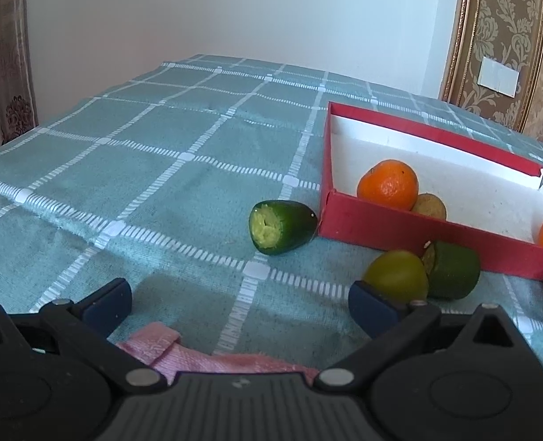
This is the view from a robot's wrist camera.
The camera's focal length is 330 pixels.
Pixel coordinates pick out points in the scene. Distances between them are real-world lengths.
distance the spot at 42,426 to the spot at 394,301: 112 millimetres
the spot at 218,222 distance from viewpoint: 206 millimetres
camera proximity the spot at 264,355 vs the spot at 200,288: the spot at 264,355
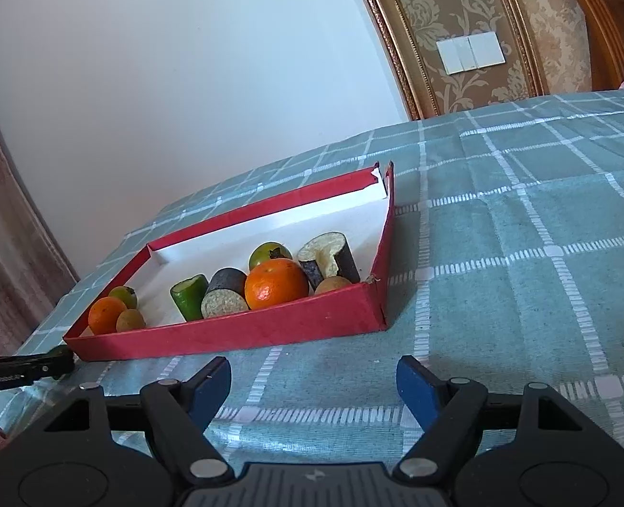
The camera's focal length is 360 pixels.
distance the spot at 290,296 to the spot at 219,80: 831 millimetres
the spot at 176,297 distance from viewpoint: 269 millimetres
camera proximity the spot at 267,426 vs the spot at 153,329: the spot at 267,426
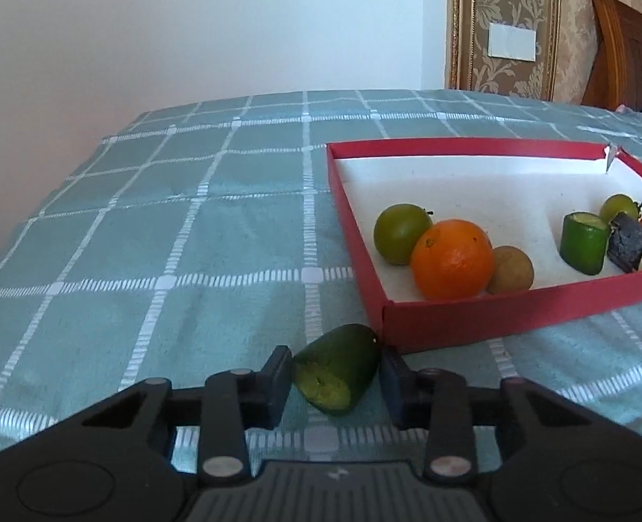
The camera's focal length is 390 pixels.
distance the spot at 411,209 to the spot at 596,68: 1247 millimetres
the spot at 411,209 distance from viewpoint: 212 millimetres
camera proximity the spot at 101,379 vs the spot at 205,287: the spot at 101,379
